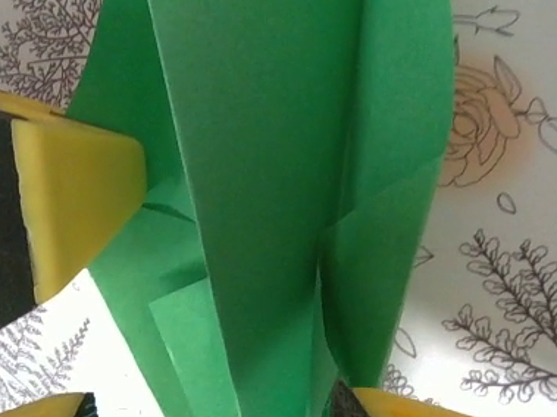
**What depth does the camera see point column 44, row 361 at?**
About 0.168 m.

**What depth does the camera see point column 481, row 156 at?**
About 0.124 m.

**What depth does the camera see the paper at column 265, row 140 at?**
About 0.104 m.

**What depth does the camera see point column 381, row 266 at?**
About 0.106 m.

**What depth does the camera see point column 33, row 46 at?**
About 0.164 m.

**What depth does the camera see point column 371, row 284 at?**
About 0.107 m.

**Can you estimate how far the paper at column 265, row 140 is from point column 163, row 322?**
About 0.061 m.

